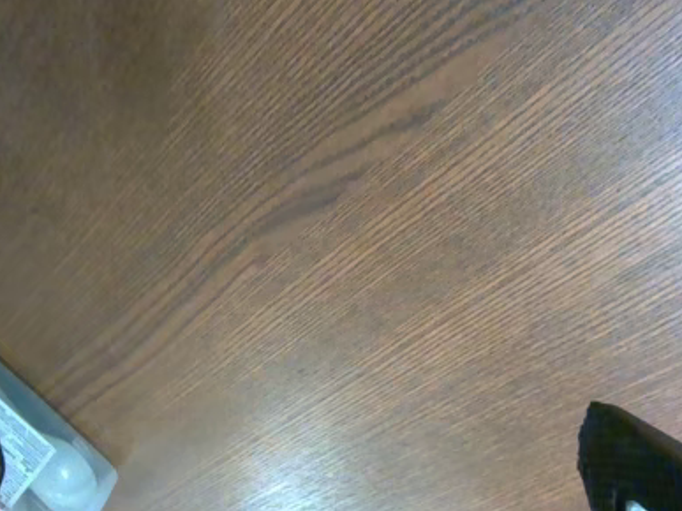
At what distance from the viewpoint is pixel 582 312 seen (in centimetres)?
25.3

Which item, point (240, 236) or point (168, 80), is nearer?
point (168, 80)

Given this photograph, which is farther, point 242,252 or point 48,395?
point 48,395

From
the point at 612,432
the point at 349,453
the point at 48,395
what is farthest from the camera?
the point at 48,395

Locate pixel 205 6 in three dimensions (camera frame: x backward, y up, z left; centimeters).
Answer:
(-22.3, 10.1, 5.5)

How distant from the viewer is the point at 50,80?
24.6 cm

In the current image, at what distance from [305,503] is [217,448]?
0.06 meters

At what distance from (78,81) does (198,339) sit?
13.9cm

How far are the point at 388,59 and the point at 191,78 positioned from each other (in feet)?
0.27

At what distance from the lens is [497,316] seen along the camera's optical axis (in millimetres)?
260

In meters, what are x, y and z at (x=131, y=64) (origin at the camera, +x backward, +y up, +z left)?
(-0.237, 0.083, 0.091)

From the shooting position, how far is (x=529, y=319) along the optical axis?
0.26 meters

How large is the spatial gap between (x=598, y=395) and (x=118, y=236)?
23.4cm

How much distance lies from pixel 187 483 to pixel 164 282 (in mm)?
136

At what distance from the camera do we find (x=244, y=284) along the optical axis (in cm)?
27.5

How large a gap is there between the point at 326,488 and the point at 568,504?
121mm

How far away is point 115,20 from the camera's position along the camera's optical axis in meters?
0.23

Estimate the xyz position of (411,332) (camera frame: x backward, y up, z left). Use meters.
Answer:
(-0.270, -0.035, -0.031)

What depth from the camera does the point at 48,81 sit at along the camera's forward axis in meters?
0.25

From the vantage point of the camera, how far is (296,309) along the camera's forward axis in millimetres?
275

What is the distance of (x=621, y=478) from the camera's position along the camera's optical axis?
8.9 centimetres

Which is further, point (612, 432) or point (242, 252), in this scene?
point (242, 252)

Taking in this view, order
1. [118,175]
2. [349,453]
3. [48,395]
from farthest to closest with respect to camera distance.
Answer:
[48,395]
[349,453]
[118,175]
